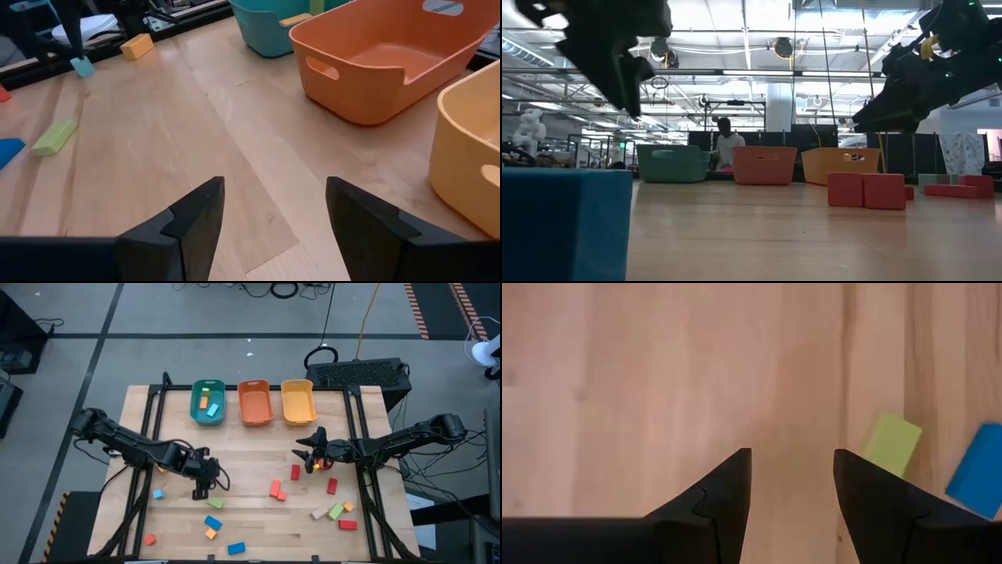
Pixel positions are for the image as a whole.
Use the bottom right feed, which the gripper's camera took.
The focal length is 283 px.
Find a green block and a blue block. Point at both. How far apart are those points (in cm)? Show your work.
Green block: pixel (891, 442), depth: about 18.8 cm
Blue block: pixel (988, 469), depth: about 18.9 cm
Gap across the image: about 7.0 cm
Depth gap = 18.9 - 18.8 = 0.1 cm
Straight-line distance = sqrt(gap across the image^2 + depth gap^2) = sqrt(7.0^2 + 0.1^2) = 7.0 cm
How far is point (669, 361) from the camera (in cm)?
20.0
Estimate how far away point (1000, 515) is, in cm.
20.0
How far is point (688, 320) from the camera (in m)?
0.202
